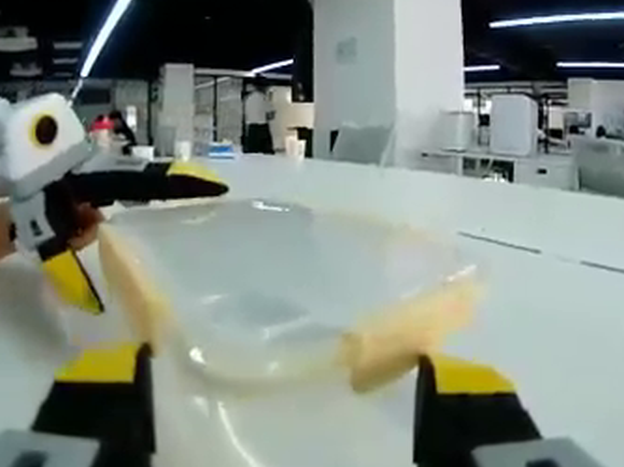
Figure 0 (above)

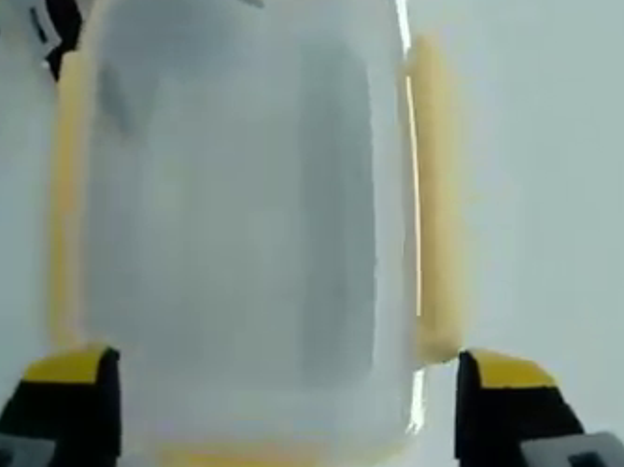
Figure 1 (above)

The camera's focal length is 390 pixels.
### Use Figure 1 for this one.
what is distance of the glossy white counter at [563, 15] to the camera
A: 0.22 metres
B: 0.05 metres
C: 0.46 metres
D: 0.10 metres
A

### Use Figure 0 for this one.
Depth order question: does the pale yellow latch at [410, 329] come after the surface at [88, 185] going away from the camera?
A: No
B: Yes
A

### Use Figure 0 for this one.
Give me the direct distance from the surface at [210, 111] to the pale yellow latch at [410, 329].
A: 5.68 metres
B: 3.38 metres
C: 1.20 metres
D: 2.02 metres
A

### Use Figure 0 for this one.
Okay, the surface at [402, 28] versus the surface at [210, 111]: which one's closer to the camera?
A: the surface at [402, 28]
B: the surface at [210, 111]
A

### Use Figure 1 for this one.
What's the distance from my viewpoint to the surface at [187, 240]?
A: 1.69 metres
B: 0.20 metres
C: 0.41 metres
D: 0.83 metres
B

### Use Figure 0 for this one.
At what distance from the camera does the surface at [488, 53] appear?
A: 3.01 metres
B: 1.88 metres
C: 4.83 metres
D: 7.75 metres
C

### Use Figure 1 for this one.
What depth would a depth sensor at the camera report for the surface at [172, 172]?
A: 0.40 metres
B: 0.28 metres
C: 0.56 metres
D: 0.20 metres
D

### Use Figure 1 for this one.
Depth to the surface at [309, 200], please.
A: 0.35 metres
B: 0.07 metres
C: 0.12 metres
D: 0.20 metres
D

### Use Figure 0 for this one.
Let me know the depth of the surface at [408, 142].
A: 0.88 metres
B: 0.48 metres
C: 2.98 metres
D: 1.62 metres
C

